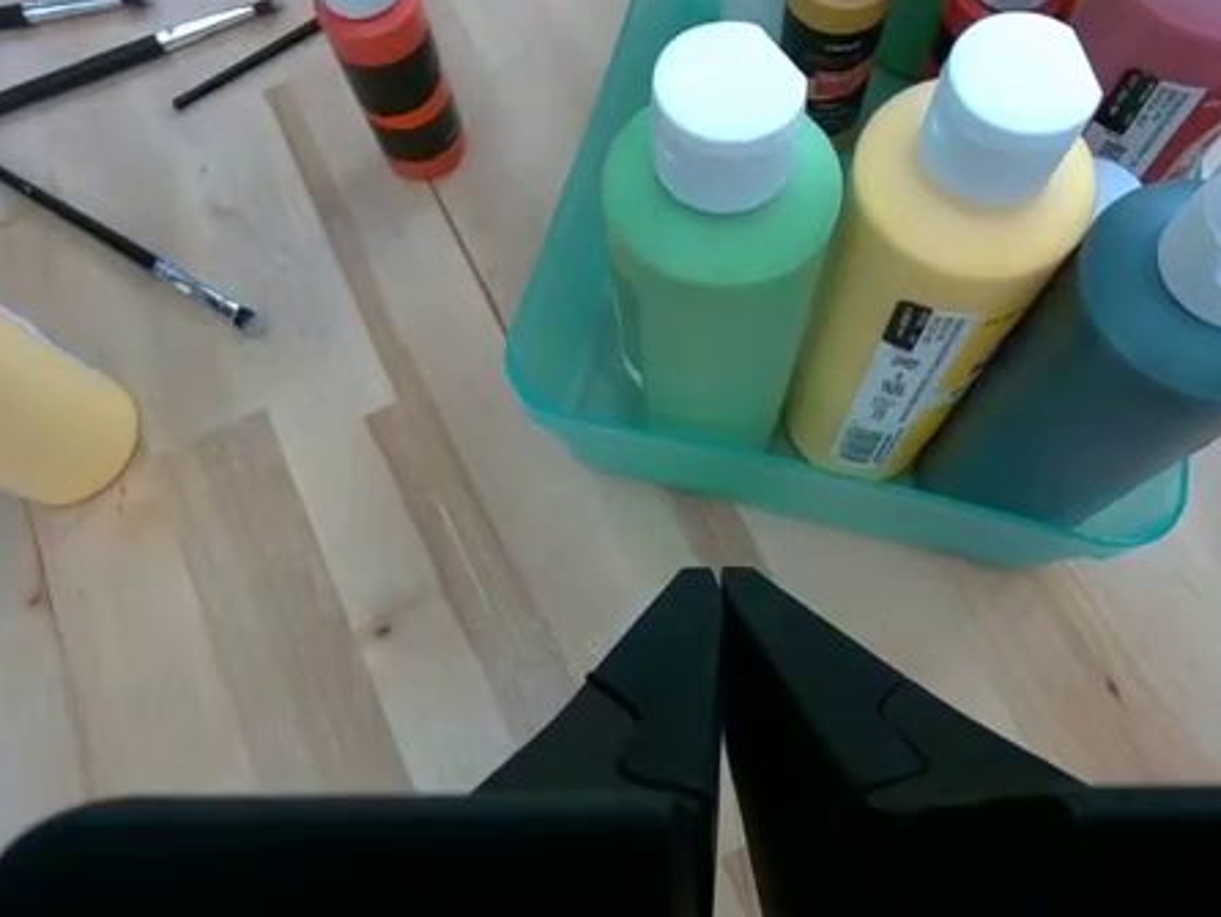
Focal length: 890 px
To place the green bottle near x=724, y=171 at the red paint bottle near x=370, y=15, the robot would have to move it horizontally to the left in the image.
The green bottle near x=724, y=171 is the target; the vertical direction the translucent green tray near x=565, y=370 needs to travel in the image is up.
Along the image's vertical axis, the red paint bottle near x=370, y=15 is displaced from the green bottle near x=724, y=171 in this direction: up.
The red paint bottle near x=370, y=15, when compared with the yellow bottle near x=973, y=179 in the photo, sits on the left.
